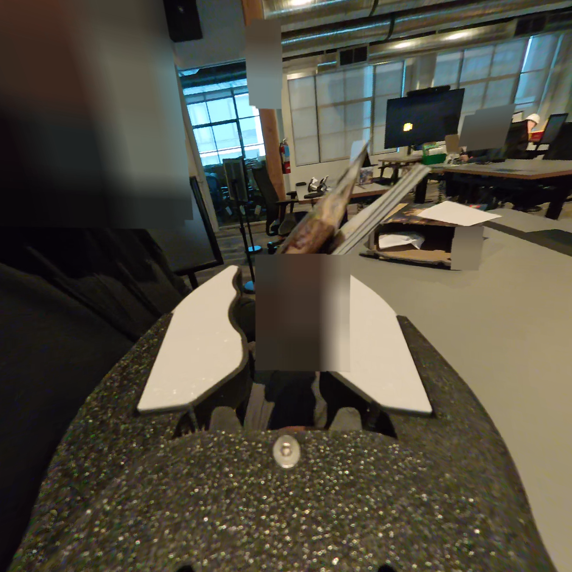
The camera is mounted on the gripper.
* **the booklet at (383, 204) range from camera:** 168 mm.
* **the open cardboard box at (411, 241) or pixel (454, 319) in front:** Pixel (454, 319).
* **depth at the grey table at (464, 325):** 407 mm.
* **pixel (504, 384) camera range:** 306 mm.
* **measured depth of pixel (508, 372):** 318 mm.
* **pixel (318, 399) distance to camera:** 323 mm.
